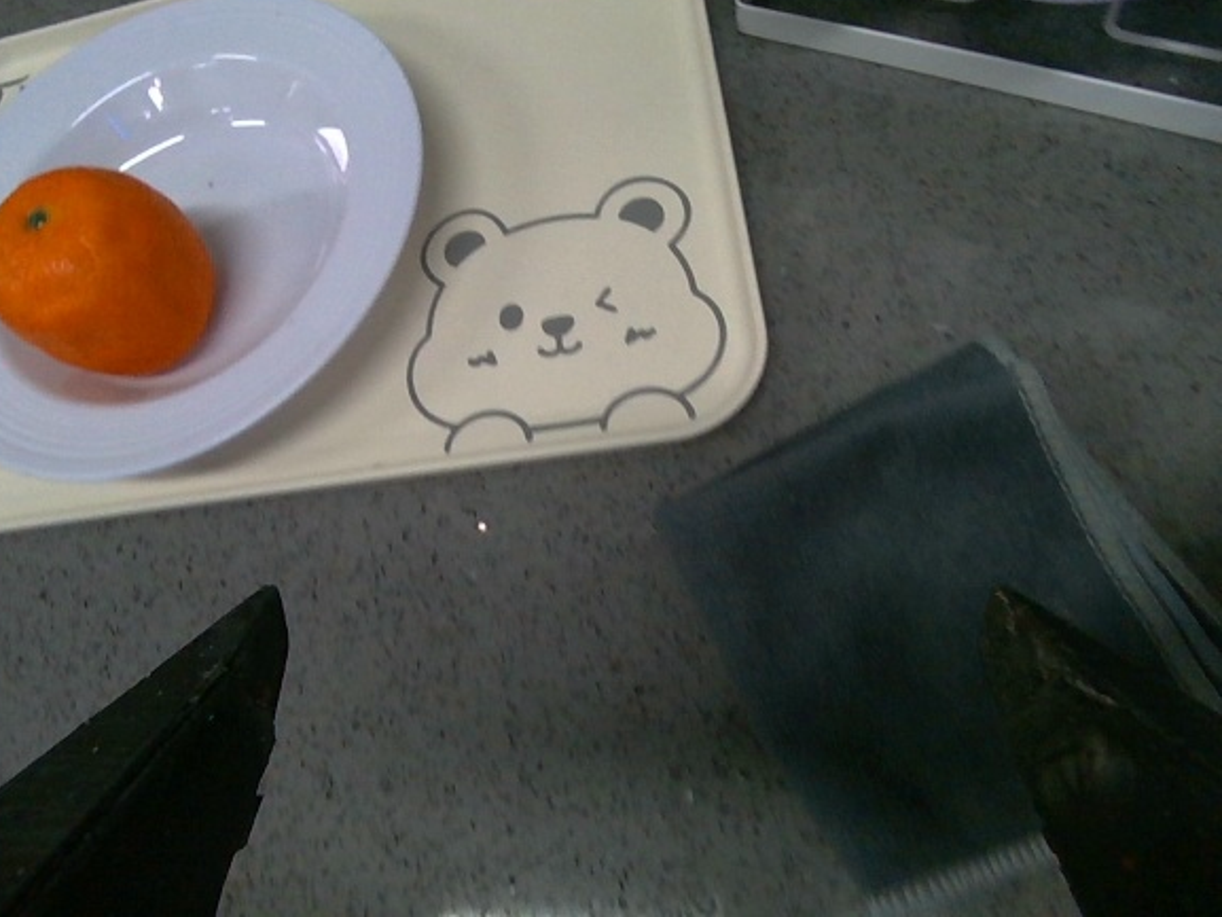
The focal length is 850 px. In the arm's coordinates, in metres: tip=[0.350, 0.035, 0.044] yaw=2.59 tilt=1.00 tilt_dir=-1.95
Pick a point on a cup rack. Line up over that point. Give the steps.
Cup rack: at (1140, 60)
Spot straight below the gripper: (713, 737)
Offset right in the picture ≈ 0.161 m
Offset up in the picture ≈ 0.212 m
Picture right, in the arm's axes = (cos(yaw), sin(yaw)) = (cos(2.59), sin(2.59)) = (-0.852, 0.524)
Picture up, in the arm's axes = (-sin(yaw), cos(yaw)) = (-0.524, -0.852)
Move = offset right × picture right + offset up × picture up = 0.161 × (-0.852, 0.524) + 0.212 × (-0.524, -0.852) = (-0.248, -0.096) m
Target = tip + move = (0.350, 0.035) + (-0.248, -0.096) = (0.102, -0.061) m
Distance to move = √((-0.248)² + (-0.096)²) = 0.266 m
Lined up to begin with (within 0.02 m)? 0.266 ≥ 0.02, so no
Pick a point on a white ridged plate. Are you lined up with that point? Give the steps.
White ridged plate: at (259, 106)
Spot straight below the gripper: (713, 737)
Offset right in the picture ≈ -0.173 m
Offset up in the picture ≈ 0.256 m
Picture right, in the arm's axes = (cos(yaw), sin(yaw)) = (cos(2.59), sin(2.59)) = (-0.852, 0.524)
Picture up, in the arm's axes = (-sin(yaw), cos(yaw)) = (-0.524, -0.852)
Move = offset right × picture right + offset up × picture up = -0.173 × (-0.852, 0.524) + 0.256 × (-0.524, -0.852) = (0.013, -0.309) m
Target = tip + move = (0.350, 0.035) + (0.013, -0.309) = (0.363, -0.274) m
Distance to move = √(0.013² + (-0.309)²) = 0.309 m
Lined up (within 0.02 m)? 0.309 ≥ 0.02, so no
